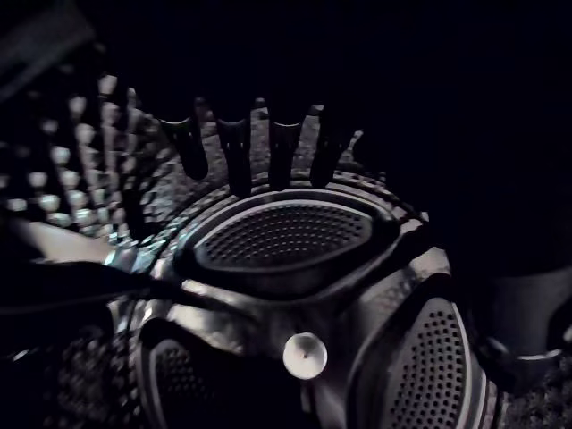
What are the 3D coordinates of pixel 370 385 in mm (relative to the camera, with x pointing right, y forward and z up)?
(34, 120, -72)

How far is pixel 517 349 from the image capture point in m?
0.071

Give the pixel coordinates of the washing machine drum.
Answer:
(287,235)

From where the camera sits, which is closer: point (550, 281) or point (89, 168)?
point (550, 281)

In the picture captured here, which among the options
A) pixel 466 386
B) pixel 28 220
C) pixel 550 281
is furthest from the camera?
pixel 466 386

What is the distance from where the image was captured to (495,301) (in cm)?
6.8

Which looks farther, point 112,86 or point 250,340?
point 250,340

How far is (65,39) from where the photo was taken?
0.173ft

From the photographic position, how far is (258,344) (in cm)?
12.8

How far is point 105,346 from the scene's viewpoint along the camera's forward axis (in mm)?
113

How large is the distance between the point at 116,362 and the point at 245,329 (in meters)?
0.055

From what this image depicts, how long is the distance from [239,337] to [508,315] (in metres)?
0.104

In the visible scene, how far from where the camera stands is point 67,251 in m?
0.096

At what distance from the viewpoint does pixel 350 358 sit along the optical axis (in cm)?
12.2

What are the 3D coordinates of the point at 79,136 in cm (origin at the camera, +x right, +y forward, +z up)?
(-6.1, 7.7, 2.5)

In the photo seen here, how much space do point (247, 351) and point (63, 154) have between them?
10.4 cm

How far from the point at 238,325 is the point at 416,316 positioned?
82 mm

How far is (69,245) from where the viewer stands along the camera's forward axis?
0.318 ft
